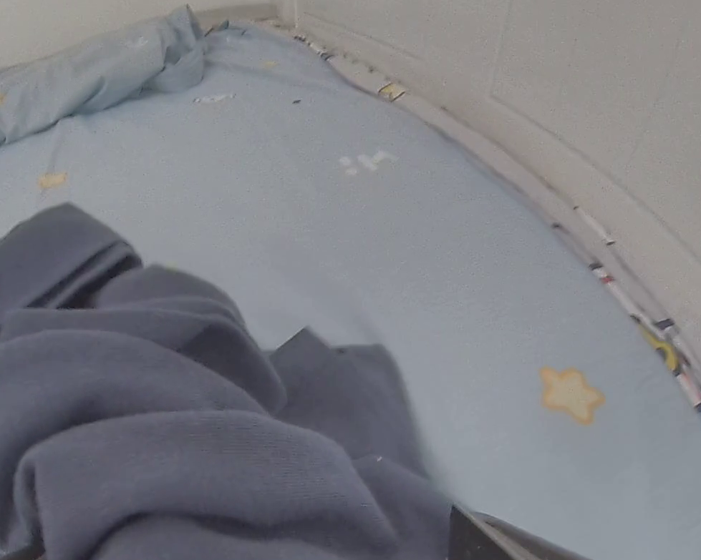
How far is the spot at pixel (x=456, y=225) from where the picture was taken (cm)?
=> approximately 27.6cm
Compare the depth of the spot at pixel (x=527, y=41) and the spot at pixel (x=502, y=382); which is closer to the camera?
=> the spot at pixel (x=502, y=382)
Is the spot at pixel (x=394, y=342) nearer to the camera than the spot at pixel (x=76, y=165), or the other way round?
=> the spot at pixel (x=394, y=342)
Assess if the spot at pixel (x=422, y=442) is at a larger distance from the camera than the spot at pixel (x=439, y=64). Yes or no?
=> no
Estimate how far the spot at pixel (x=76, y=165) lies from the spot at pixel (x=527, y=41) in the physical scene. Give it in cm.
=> approximately 44.4cm
